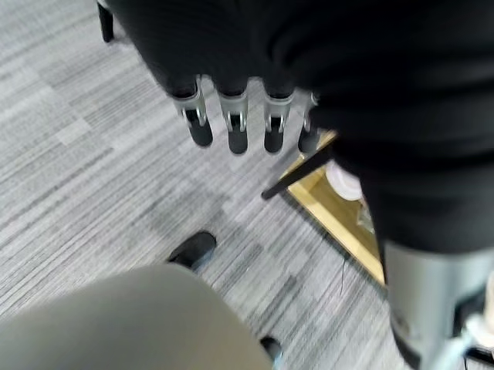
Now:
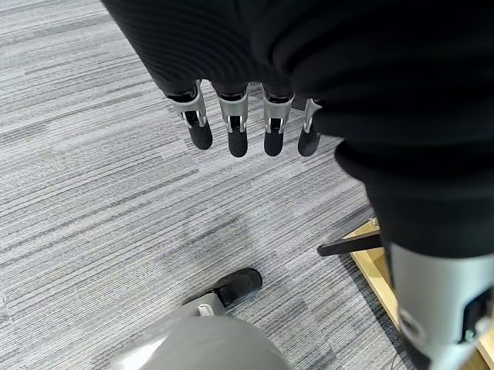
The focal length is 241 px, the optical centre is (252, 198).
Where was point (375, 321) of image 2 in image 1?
[322, 240]
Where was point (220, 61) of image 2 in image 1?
on the gripper
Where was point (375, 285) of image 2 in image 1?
[313, 212]
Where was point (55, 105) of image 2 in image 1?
out of view
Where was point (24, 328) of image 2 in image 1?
out of view
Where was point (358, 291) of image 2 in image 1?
[304, 221]
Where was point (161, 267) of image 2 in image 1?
[108, 258]
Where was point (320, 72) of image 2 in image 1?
on the gripper
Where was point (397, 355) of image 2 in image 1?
[346, 261]
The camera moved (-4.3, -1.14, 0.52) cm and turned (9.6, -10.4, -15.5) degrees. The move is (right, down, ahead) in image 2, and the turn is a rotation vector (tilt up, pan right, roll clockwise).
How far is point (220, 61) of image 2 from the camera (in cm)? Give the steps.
In image 1: it moves with the camera, so can't triangulate
Depth by eye ~ 7.6 cm
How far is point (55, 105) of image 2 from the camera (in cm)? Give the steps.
In image 1: out of view, so can't triangulate
Depth by eye ~ 61.7 cm
